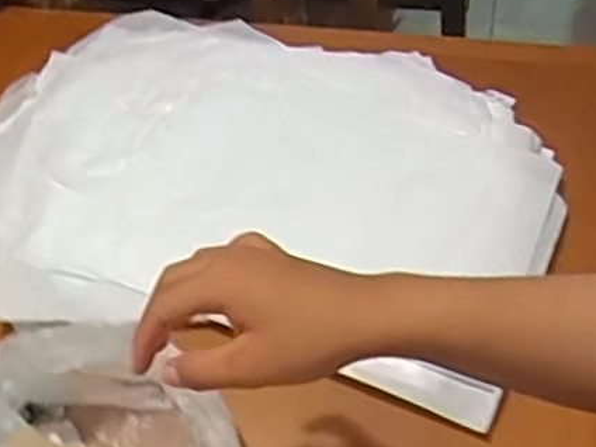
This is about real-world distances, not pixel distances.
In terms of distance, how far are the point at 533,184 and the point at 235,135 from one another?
0.857 feet

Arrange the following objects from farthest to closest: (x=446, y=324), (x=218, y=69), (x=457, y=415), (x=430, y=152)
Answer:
1. (x=218, y=69)
2. (x=430, y=152)
3. (x=457, y=415)
4. (x=446, y=324)

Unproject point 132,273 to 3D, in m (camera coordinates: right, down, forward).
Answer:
(-0.131, 0.039, 0.696)

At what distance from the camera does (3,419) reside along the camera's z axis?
1.747 ft

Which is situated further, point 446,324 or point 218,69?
point 218,69

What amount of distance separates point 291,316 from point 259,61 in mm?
462

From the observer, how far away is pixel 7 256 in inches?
28.03

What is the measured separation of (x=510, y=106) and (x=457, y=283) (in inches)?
15.56

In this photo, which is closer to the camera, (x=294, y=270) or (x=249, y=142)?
(x=294, y=270)

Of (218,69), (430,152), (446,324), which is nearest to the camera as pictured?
(446,324)

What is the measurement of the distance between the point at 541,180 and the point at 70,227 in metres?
0.394

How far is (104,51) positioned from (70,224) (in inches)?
8.70

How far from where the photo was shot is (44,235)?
730mm

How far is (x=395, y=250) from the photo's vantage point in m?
0.687

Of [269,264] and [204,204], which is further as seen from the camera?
[204,204]

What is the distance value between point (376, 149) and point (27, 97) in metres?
0.356

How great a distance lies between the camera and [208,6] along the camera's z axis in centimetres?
199.0

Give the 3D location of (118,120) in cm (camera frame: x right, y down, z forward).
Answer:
(-16.6, -9.6, 80.1)

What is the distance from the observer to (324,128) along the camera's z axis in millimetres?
748

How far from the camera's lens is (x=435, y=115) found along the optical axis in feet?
2.475

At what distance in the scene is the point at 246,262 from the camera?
0.438 m

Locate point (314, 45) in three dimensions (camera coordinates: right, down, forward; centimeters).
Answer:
(1.6, -17.7, 84.7)

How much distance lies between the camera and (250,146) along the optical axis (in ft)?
2.474
